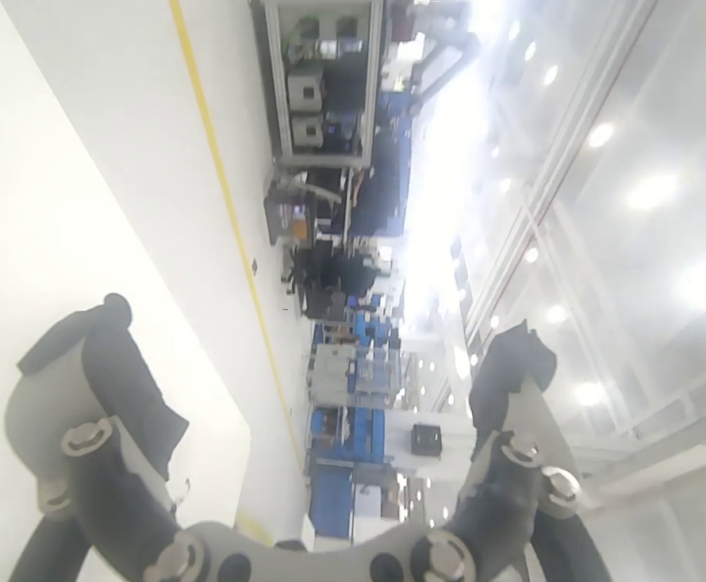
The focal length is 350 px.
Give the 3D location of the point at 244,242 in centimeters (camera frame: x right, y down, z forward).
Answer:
(-84.5, -36.0, 267.2)

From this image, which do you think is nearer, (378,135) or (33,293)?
(33,293)

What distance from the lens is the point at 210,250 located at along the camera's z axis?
6.842ft

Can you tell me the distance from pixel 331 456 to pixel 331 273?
346.6 centimetres

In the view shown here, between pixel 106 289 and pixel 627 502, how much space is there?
605.5 centimetres

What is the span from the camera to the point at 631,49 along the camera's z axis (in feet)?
15.411

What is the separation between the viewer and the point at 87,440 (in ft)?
0.208

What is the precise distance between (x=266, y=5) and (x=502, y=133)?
4.975 meters

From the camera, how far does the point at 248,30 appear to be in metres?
2.584

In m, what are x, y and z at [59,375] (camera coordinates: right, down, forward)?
(-0.065, 0.019, 0.070)

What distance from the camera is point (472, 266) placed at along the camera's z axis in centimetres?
729.3

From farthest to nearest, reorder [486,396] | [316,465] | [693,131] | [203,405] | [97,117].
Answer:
[316,465] → [693,131] → [97,117] → [203,405] → [486,396]

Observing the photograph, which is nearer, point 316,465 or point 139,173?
point 139,173

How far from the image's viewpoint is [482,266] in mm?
7136

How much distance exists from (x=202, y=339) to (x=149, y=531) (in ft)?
7.129

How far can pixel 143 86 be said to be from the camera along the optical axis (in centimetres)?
142.9

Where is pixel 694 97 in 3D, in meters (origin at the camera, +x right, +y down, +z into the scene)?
(3.295, -1.847, 3.997)

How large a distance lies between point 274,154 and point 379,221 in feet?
4.290

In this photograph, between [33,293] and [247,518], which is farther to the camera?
[247,518]

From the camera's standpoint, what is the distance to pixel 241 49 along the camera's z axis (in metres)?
2.455

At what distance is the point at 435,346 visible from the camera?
7060 millimetres

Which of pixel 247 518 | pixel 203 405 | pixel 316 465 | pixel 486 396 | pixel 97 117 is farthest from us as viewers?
pixel 316 465

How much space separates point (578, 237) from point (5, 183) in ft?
20.240
